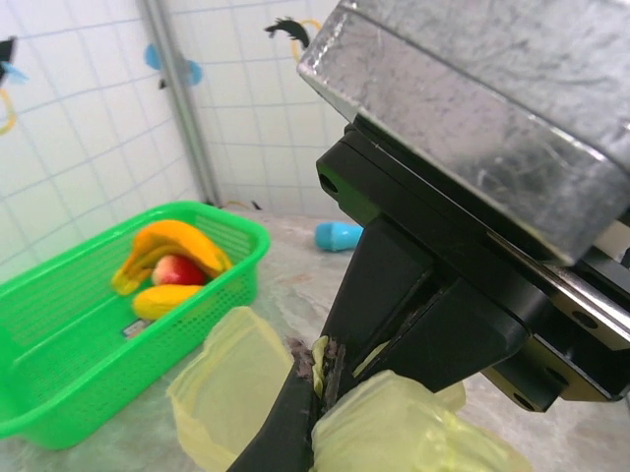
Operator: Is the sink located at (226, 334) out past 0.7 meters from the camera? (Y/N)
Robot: I'd need a view that shows the sink, and this one doesn't.
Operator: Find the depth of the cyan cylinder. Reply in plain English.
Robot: The cyan cylinder sits 0.618 meters from the camera.
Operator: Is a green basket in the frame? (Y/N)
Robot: Y.
